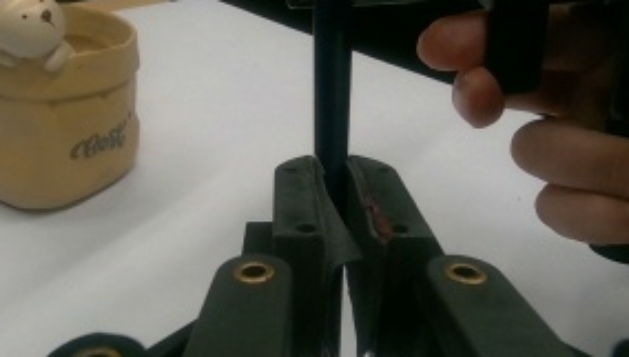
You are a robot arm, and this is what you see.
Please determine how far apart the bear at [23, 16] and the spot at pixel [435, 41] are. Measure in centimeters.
14.8 cm

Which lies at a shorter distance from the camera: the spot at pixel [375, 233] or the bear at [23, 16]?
the spot at pixel [375, 233]

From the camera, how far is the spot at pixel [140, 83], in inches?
14.1 in

